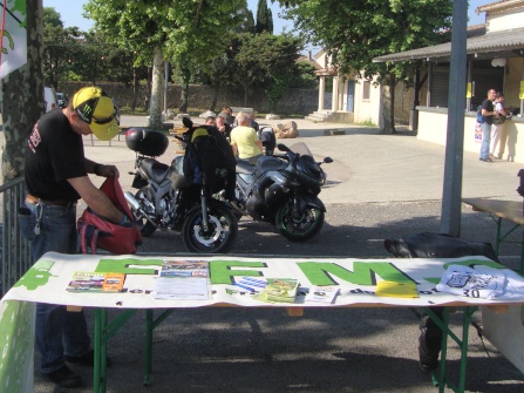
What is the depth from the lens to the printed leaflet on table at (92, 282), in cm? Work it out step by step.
Edges: (69, 281), (124, 283)
Actual size parallel to the image plane ≈ 30.4 cm
Size in pixels = √((124 − 69)² + (283 − 281)²) = 55 px
Focal length ≈ 630 px
Depth = focal length × actual size ÷ size in pixels = 630 × 30.4 ÷ 55 = 348.2 cm
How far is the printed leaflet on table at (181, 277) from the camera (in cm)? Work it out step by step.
Edges: (154, 279), (209, 279)
Actual size parallel to the image plane ≈ 30.7 cm
Size in pixels = 209 − 154 = 55 px
Depth = focal length × actual size ÷ size in pixels = 630 × 30.7 ÷ 55 = 351.7 cm
